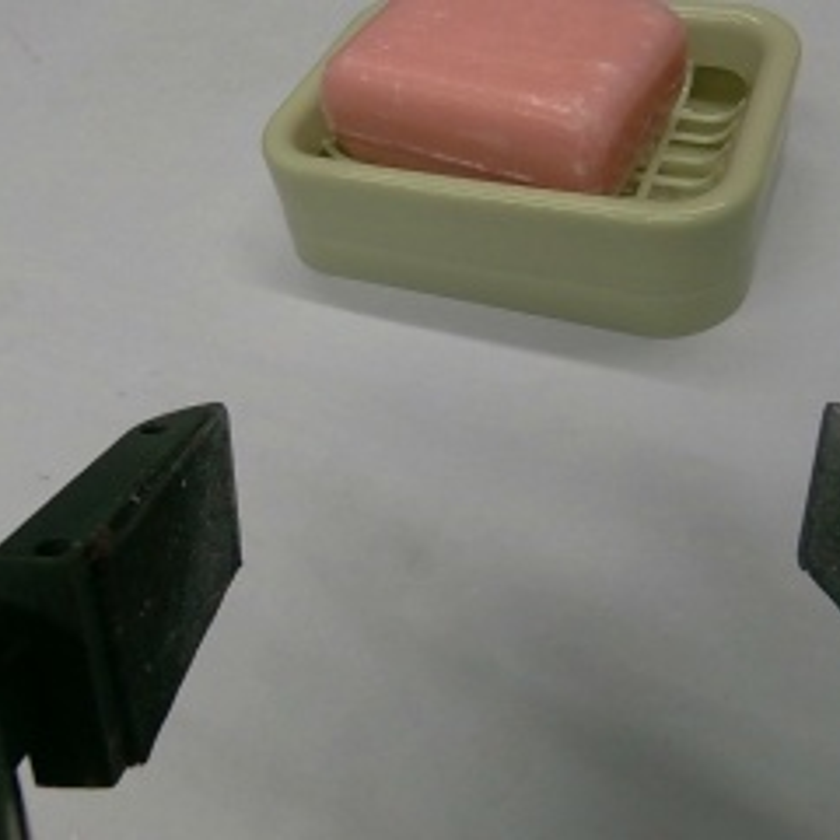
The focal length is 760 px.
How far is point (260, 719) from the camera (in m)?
0.140
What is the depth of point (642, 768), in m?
0.126
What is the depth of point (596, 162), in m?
0.160
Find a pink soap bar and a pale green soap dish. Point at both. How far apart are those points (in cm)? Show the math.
Pink soap bar: at (516, 92), depth ~ 16.5 cm
Pale green soap dish: at (631, 260), depth ~ 16.2 cm
Offset in the image plane ~ 4.5 cm
Depth offset = 16.5 - 16.2 = 0.3 cm
Total distance = sqrt(offset in the image plane**2 + depth offset**2) = sqrt(4.5**2 + 0.3**2) = 4.5 cm
